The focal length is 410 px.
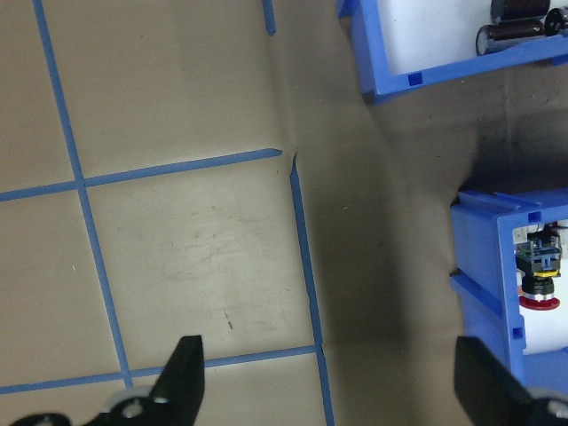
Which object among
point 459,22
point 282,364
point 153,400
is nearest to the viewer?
point 153,400

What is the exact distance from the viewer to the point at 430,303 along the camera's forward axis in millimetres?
466

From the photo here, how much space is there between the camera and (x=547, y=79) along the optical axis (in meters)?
0.423

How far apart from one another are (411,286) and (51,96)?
44.4 centimetres

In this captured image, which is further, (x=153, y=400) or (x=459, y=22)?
(x=459, y=22)

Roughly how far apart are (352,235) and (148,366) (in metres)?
0.288

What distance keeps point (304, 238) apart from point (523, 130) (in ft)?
0.845

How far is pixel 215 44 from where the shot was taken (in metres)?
0.427

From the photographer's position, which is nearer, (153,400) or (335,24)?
(153,400)

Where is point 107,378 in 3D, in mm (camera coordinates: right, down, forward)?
(-216, 199, 493)

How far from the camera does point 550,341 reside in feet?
1.490

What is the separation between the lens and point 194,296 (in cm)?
47.3

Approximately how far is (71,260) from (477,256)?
1.432 ft

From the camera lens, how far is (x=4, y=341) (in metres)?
0.489

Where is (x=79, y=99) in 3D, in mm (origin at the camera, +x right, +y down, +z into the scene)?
(-223, -122, 440)

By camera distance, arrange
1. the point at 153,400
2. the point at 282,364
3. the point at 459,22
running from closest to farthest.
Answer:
1. the point at 153,400
2. the point at 459,22
3. the point at 282,364

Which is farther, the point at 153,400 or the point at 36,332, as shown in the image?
the point at 36,332

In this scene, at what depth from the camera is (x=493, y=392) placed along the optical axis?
112 mm

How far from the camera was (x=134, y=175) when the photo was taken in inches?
17.77

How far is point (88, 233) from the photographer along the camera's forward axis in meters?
0.464

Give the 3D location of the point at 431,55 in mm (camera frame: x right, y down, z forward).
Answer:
(145, -159, 413)

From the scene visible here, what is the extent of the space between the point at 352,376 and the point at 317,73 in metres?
0.346

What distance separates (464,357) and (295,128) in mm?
339
